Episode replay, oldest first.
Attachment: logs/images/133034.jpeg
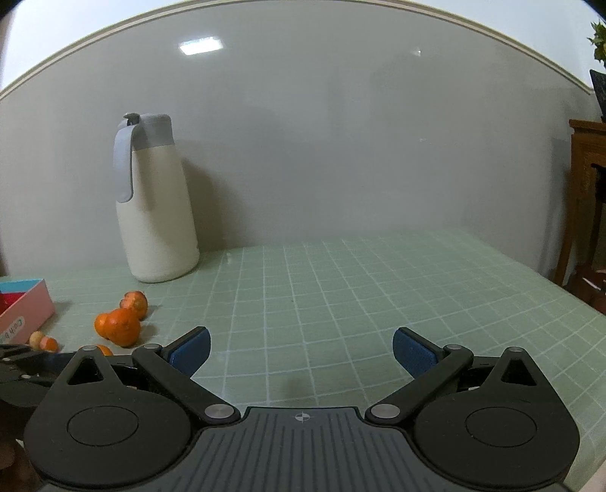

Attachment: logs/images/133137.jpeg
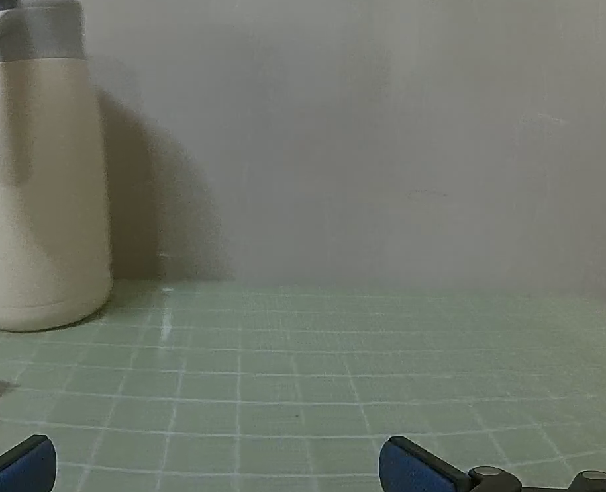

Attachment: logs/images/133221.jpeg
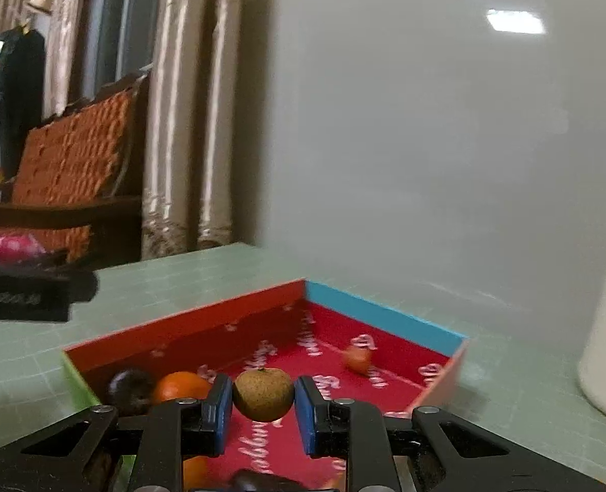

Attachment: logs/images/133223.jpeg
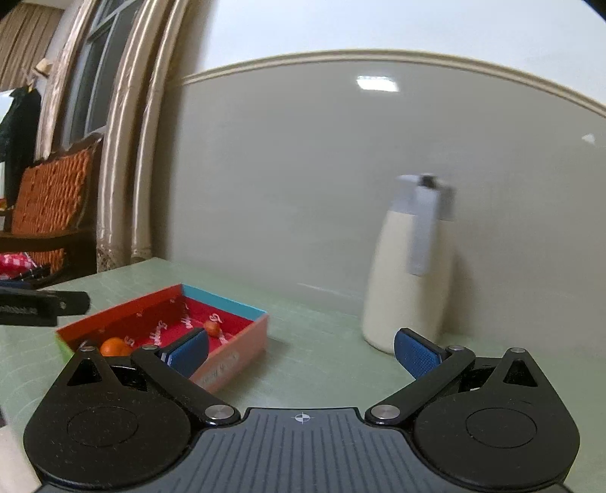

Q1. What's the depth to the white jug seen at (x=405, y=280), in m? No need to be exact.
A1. 0.37 meters.

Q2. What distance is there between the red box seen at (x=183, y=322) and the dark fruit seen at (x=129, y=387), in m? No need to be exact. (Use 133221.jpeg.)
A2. 0.07 meters.

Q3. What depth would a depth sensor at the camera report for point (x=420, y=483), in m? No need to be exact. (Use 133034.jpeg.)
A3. 0.03 meters.

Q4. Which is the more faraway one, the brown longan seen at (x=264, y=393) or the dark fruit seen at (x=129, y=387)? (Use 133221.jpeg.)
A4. The dark fruit.

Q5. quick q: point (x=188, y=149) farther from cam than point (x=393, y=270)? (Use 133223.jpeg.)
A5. Yes.

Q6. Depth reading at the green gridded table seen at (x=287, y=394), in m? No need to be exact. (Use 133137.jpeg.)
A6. 0.30 meters.

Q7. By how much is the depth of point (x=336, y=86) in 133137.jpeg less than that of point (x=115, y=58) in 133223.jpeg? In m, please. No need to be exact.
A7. 0.56 meters.

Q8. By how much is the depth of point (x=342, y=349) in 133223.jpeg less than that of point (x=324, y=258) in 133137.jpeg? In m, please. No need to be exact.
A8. 0.09 meters.

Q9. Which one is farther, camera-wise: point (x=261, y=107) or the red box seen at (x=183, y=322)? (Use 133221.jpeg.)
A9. Point (x=261, y=107).

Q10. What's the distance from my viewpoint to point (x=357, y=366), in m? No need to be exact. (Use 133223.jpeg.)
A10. 0.37 meters.

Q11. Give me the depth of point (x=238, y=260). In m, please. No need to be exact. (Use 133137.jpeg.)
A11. 0.50 meters.

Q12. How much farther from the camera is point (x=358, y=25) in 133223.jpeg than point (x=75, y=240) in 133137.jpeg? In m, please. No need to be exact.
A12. 0.13 meters.

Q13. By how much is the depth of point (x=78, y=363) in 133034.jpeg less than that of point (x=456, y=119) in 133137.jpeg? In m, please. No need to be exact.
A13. 0.42 meters.

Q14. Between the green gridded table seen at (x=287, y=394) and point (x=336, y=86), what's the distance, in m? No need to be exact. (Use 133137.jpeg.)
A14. 0.30 meters.

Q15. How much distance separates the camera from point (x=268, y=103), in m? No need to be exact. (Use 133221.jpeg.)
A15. 0.72 meters.

